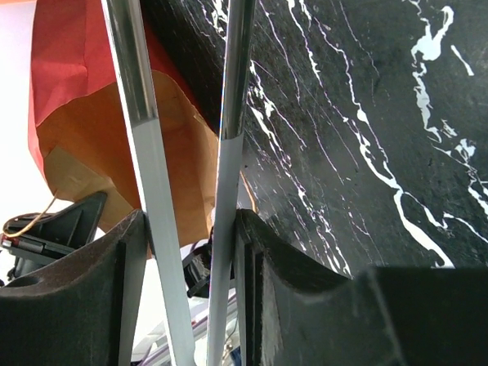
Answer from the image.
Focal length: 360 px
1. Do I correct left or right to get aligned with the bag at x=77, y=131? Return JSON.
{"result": "left"}
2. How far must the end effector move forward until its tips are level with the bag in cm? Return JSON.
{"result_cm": 21}
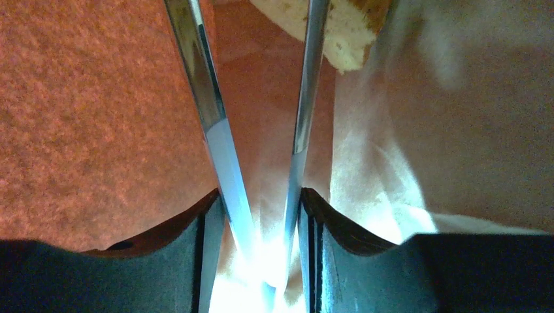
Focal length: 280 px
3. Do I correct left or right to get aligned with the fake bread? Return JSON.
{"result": "right"}
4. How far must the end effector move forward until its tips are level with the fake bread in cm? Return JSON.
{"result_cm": 7}
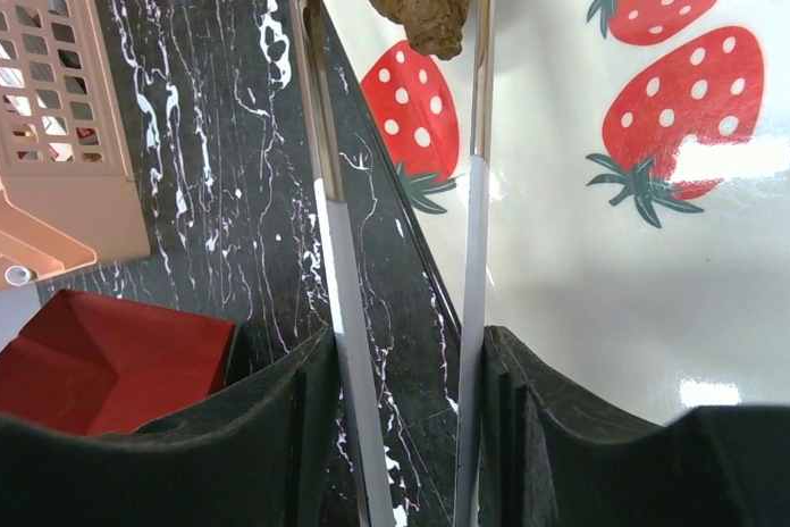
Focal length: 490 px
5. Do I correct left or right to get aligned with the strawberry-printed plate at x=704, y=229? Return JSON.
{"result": "right"}
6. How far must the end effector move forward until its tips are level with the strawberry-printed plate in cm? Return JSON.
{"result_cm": 3}
